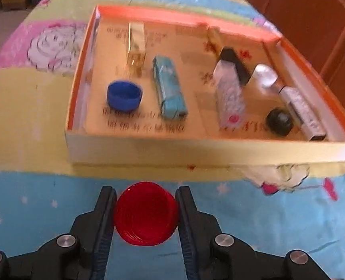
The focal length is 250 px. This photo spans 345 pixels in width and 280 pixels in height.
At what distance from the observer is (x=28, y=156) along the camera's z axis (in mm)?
158

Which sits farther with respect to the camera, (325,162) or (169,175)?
(325,162)

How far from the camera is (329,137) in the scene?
0.261 meters

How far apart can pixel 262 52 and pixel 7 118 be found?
344 millimetres

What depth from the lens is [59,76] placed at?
0.221 m

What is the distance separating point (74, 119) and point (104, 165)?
0.039m

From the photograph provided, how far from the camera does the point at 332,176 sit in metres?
0.221

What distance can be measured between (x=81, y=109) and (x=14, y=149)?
2.51 inches

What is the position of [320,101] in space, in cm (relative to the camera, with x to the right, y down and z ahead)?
(20.0, -4.8, 28.5)

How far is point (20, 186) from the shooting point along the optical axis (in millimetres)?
142

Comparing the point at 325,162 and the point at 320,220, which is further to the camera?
the point at 325,162

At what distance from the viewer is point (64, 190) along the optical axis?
150 millimetres

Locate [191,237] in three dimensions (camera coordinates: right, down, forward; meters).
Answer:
(0.008, 0.036, 0.086)

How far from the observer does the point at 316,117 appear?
27.9 cm

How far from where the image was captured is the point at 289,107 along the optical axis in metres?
0.270

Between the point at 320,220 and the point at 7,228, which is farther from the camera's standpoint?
the point at 320,220

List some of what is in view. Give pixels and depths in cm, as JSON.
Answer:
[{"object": "shallow orange-rimmed box", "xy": [191, 150], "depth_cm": 17.0}, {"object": "gold carton", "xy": [136, 47], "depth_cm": 24.0}, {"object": "red bottle cap", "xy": [146, 217], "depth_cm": 10.9}, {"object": "black cap", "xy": [279, 120], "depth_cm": 23.3}, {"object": "teal pack", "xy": [170, 87], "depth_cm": 22.2}, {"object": "blue cap", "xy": [123, 95], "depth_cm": 20.5}]

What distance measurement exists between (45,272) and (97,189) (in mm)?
100
